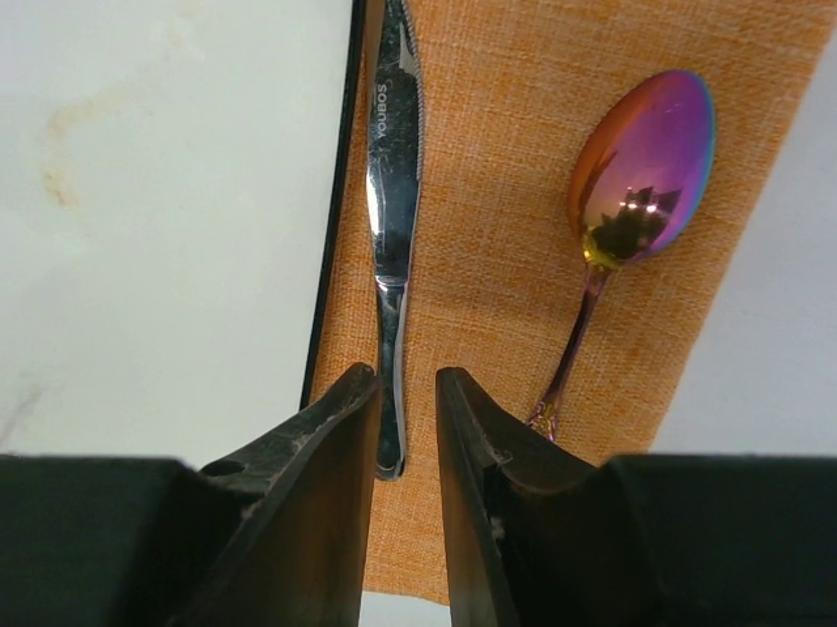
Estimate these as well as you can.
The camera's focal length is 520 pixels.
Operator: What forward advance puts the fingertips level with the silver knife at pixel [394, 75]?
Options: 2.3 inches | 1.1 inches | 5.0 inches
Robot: 2.3 inches
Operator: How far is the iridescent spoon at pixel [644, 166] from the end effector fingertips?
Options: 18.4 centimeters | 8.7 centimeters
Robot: 8.7 centimeters
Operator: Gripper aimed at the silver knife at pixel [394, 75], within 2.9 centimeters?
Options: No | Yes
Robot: No
